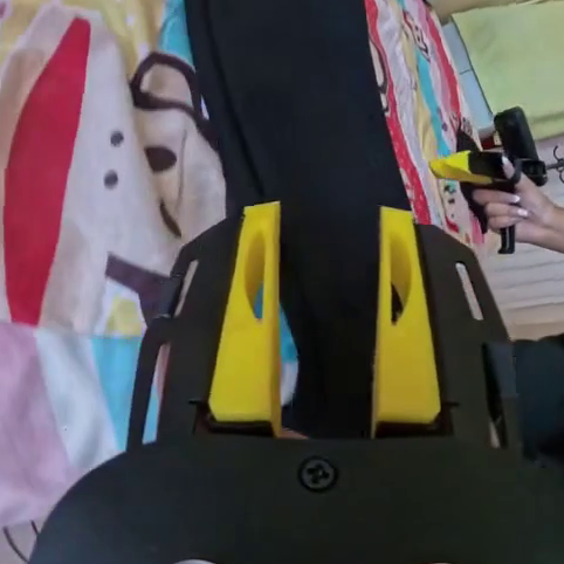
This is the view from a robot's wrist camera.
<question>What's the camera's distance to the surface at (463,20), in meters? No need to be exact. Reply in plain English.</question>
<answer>Somewhere near 1.52m.</answer>
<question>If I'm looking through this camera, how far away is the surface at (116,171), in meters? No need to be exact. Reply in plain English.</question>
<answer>Looks like 0.15m.</answer>
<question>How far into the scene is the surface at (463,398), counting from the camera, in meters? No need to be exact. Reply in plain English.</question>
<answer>0.06m or so.</answer>
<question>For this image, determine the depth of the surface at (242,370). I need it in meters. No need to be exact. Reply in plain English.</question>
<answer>I'd estimate 0.08m.</answer>
